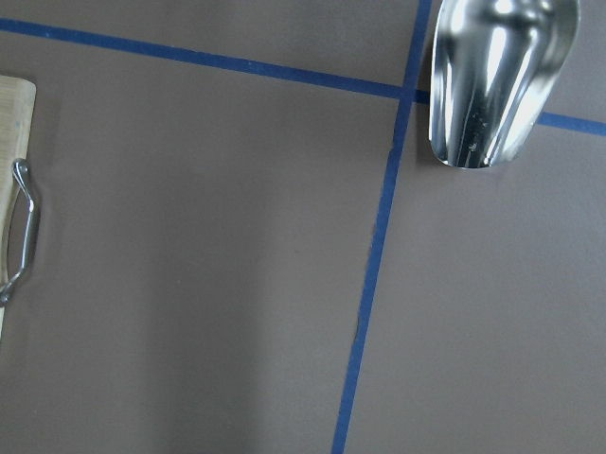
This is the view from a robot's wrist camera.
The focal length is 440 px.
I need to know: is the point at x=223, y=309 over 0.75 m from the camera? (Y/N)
N
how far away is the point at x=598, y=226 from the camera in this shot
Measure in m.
0.355 m
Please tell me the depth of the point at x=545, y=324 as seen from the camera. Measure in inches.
14.2 in
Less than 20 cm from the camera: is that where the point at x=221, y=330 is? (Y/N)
N
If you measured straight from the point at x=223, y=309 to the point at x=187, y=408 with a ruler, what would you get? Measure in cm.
9.0 cm
